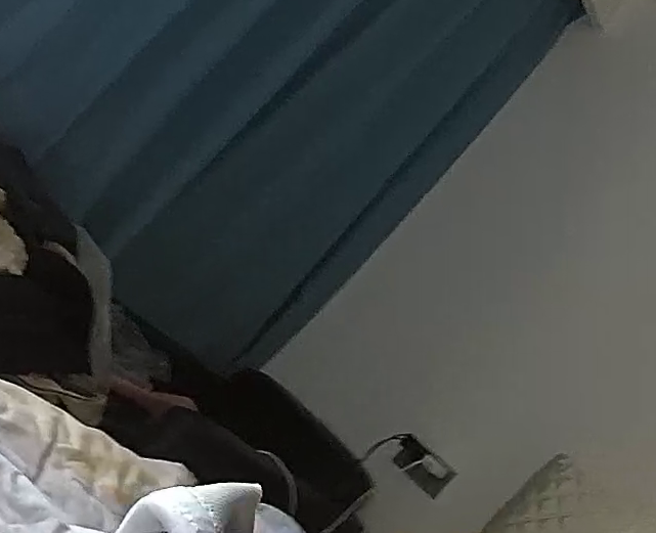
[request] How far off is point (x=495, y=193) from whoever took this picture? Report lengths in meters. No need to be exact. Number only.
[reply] 2.3
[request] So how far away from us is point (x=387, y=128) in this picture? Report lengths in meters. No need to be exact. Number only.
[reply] 2.2
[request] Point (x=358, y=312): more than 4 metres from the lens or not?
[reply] no
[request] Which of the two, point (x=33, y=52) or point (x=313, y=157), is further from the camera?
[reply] point (x=313, y=157)
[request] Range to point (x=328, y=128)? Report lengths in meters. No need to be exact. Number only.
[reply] 2.1
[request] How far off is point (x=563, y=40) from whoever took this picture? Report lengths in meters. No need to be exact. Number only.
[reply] 2.5
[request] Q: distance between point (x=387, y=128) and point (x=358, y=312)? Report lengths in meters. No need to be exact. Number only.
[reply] 0.5
